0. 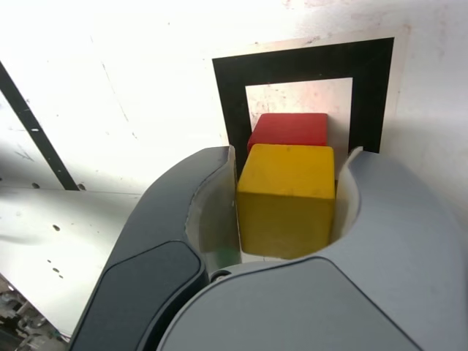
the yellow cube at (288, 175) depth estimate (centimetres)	12.2
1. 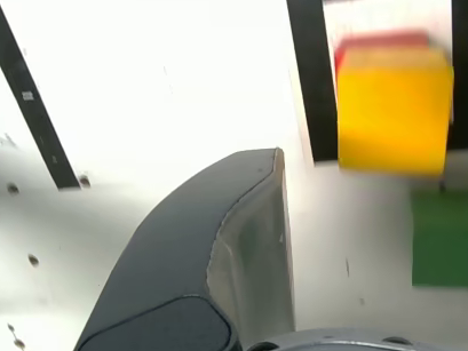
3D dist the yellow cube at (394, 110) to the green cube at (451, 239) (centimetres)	9.7
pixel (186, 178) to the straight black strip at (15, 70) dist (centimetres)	12.7
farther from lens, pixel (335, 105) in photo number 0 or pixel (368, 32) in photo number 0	pixel (335, 105) in photo number 0
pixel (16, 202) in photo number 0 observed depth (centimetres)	33.5
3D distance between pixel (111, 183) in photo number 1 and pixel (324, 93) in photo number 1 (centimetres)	16.1
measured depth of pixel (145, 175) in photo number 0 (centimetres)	24.7
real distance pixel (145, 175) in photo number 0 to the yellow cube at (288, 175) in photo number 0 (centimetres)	15.9
